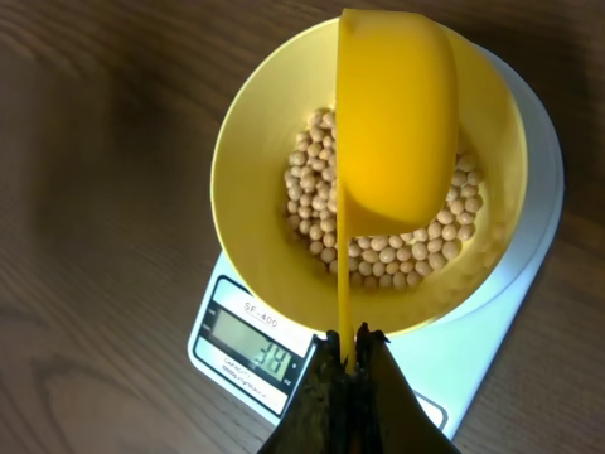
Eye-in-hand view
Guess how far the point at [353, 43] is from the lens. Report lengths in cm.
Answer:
10.4 cm
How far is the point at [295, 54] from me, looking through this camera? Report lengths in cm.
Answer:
16.3 cm
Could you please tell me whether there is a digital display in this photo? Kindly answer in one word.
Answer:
Yes
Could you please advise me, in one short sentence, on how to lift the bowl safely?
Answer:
Grip it firmly by the rim and keep it level so that nothing inside spills.
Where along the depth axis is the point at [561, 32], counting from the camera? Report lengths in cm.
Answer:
19.4 cm
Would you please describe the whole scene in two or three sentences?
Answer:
A yellow bowl holding small, round, beige beans rests on a white digital kitchen scale, which sits on a dark brown wood-grain surface. A yellow-orange scoop-like tool extends over the bowl from a dark gripper at the bottom of the view.
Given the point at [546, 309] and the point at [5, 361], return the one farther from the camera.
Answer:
The point at [5, 361]
